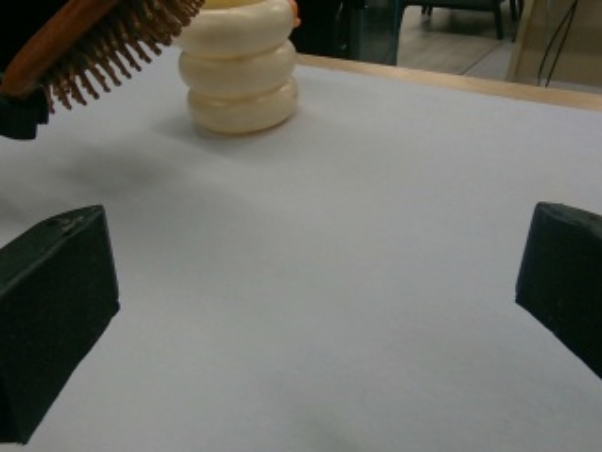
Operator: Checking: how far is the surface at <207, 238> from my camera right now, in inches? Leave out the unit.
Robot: 9.7
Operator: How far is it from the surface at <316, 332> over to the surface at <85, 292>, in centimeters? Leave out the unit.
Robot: 12.7
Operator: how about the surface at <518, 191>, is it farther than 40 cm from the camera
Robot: nope
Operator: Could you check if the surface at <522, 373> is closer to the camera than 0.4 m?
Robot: yep
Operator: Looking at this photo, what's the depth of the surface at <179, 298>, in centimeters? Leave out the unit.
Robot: 20.8
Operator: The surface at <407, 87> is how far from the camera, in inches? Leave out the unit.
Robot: 16.7
